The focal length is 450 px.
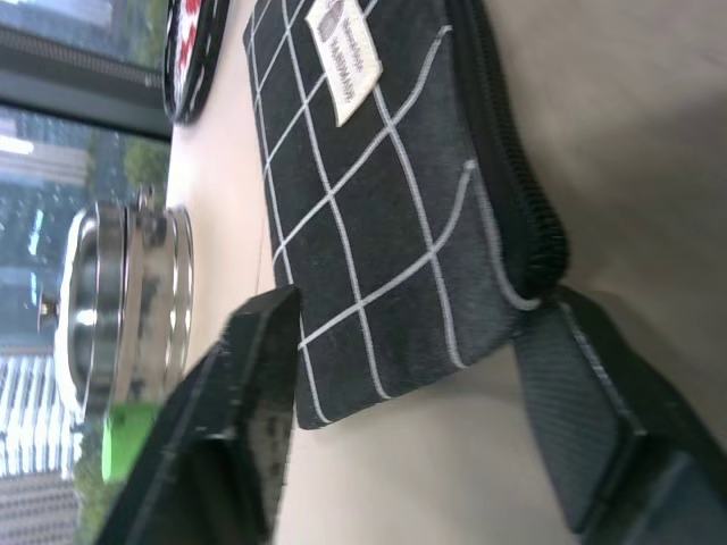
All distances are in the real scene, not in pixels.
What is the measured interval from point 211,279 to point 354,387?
24.5 cm

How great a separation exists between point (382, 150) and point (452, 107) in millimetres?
33

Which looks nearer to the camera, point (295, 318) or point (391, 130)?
point (295, 318)

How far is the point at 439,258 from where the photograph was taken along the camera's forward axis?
10.2cm

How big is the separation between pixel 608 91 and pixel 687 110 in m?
0.015

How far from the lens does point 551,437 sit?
7.7 centimetres

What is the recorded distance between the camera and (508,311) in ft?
0.266

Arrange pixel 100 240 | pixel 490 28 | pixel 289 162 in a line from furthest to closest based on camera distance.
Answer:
pixel 100 240, pixel 289 162, pixel 490 28

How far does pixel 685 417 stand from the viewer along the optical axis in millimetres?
61

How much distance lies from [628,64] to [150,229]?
1.350 ft

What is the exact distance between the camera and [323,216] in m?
0.164

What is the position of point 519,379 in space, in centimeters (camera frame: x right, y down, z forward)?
(3.0, 2.0, 8.6)

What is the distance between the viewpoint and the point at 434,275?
10.4 centimetres

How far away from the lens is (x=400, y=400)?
0.440 feet

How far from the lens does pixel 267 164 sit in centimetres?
21.6

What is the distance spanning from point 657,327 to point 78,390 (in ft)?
1.400

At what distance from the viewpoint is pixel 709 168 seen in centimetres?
7.3

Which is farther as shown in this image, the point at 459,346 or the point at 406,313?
the point at 406,313

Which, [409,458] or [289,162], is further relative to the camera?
[289,162]

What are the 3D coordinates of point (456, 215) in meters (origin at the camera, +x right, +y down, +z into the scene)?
(0.020, -0.013, 0.097)

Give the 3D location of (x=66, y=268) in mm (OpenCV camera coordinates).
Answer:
(-260, -5, 385)

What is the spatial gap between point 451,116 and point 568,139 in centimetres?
2.6

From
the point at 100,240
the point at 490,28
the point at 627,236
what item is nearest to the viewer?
the point at 627,236
